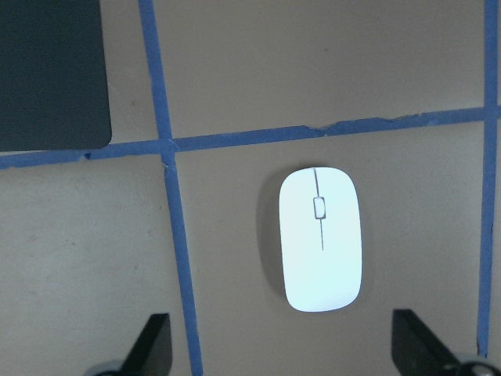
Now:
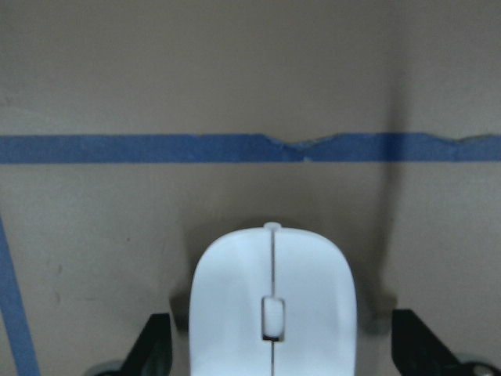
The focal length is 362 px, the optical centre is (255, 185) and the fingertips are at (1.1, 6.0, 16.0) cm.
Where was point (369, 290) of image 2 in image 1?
[360, 197]
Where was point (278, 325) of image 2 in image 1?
[322, 211]
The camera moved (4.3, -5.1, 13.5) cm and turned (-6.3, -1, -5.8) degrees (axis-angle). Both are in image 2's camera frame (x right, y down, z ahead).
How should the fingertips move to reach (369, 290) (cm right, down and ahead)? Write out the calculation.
Same point in image 1: (360, 197)
Lens distortion: small
Corrected for the turn = (360, 197) rotated by (6.3, 1, 5.8) degrees = (367, 168)
Disparity in y = 168 − 290 = -122 px
Pixels from centre = 168 − 185 = -17 px
Depth = (focal length × move down − pixels from centre × move ahead) ÷ disparity = (362 × (-5.1) − (-17) × 13.5) ÷ (-122) = (-1846.2 − (-229.5)) ÷ (-122) = -1616.7 ÷ (-122) = 13.3 cm
Right of the camera = (x − centre x) × depth ÷ focal length = (369 − 255) × 13.3 ÷ 362 = 4.2 cm
Down from the camera = (y − centre y) × depth ÷ focal length = (290 − 185) × 13.3 ÷ 362 = 3.9 cm
Offset = (right, down, depth) − fingertips = (4.2, 3.9, 13.3) − (1.1, 6.0, 16.0) = (3.1, -2.1, -2.7) cm
Between the fingers? no
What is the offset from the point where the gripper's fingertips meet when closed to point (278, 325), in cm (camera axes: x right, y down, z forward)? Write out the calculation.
Same point in image 1: (322, 211)
Lens distortion: small
Corrected for the turn = (322, 211) rotated by (6.3, 1, 5.8) degrees = (327, 178)
Disparity in y = 178 − 325 = -147 px
Pixels from centre = 178 − 185 = -7 px
Depth = (focal length × move down − pixels from centre × move ahead) ÷ disparity = (362 × (-5.1) − (-7) × 13.5) ÷ (-147) = (-1846.2 − (-94.5)) ÷ (-147) = -1751.7 ÷ (-147) = 11.9 cm
Right of the camera = (x − centre x) × depth ÷ focal length = (278 − 255) × 11.9 ÷ 362 = 0.8 cm
Down from the camera = (y − centre y) × depth ÷ focal length = (325 − 185) × 11.9 ÷ 362 = 4.6 cm
Offset = (right, down, depth) − fingertips = (0.8, 4.6, 11.9) − (1.1, 6.0, 16.0) = (-0.3, -1.4, -4.1) cm
Between the fingers? maybe
